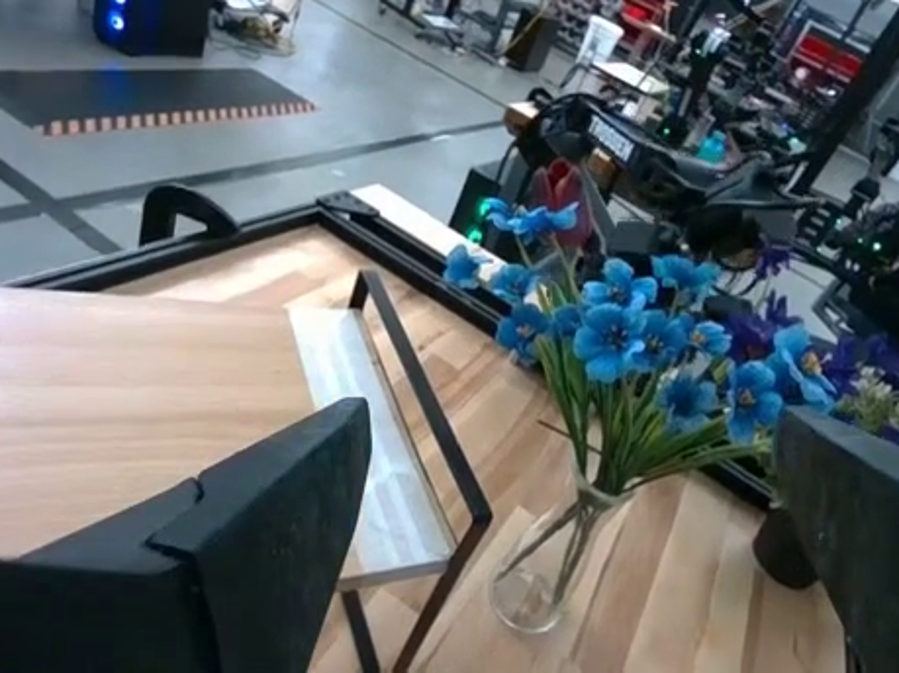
### whats the distance to the vase at (541, 568) from the gripper fingers
[inches]
17.2 in.

